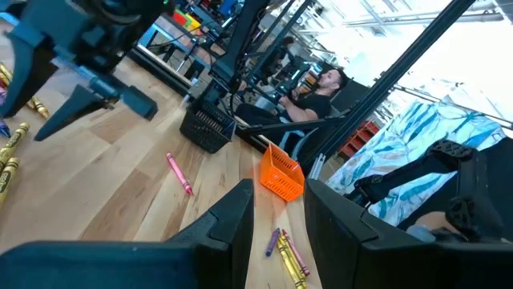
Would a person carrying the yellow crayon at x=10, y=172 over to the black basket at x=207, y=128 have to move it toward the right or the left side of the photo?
right
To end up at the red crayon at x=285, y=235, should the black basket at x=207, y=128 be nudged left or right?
right
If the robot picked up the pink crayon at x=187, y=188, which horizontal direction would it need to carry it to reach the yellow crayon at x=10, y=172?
left
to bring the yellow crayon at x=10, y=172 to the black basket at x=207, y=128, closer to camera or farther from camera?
farther
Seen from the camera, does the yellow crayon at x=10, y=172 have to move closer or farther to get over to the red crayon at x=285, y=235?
farther
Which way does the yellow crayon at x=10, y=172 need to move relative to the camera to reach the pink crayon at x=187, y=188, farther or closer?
farther
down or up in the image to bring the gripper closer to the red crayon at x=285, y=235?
down
